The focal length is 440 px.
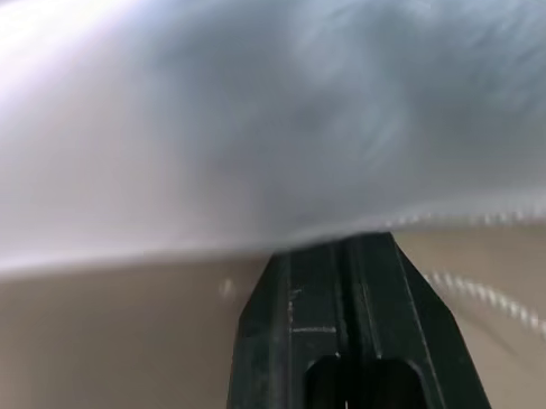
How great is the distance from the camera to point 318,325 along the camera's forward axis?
61mm

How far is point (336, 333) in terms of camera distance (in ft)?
0.199

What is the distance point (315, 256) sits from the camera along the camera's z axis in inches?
2.79

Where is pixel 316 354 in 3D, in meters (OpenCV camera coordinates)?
(0.006, 0.020, 0.058)

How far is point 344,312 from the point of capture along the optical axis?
69 mm

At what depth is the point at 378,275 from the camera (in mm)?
68

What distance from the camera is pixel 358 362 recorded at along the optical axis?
0.204 feet

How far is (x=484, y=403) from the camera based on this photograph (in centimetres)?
5.6

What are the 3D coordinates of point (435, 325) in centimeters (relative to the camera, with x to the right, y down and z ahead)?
(2.4, 1.7, 6.3)

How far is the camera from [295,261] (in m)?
0.070

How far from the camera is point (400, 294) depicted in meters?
0.066

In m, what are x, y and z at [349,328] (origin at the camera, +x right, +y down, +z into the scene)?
(0.012, 0.019, 0.067)
